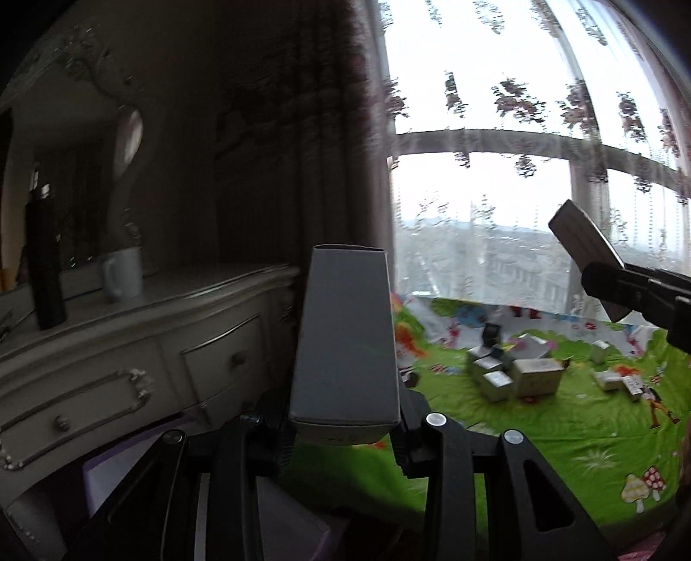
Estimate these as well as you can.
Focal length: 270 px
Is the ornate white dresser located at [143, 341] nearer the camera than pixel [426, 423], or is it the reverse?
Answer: pixel [426, 423]
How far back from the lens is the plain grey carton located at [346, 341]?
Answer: approximately 9.1 cm
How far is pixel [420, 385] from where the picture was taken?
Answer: approximately 46.4 cm
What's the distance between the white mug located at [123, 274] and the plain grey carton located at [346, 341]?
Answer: approximately 46.7 cm
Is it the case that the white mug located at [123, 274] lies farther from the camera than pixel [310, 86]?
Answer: no
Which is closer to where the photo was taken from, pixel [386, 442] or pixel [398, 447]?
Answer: pixel [398, 447]
